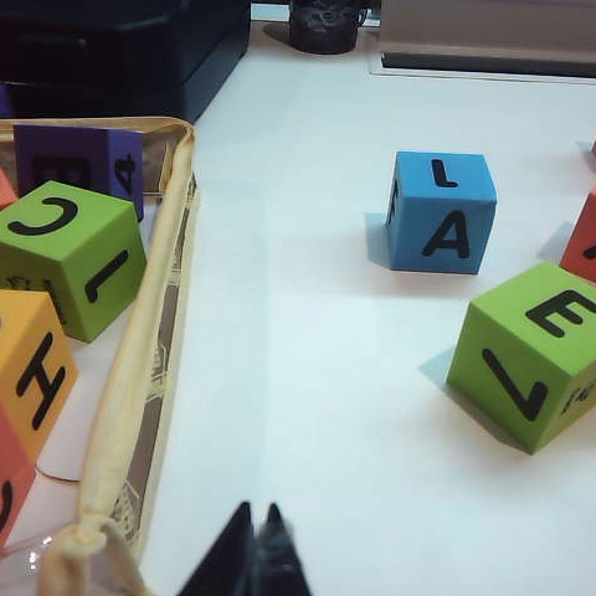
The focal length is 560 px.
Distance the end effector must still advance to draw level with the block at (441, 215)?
0.220 m.
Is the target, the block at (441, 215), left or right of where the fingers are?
Right.
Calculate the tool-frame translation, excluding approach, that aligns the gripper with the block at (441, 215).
Right 0.076 m / down 0.027 m.
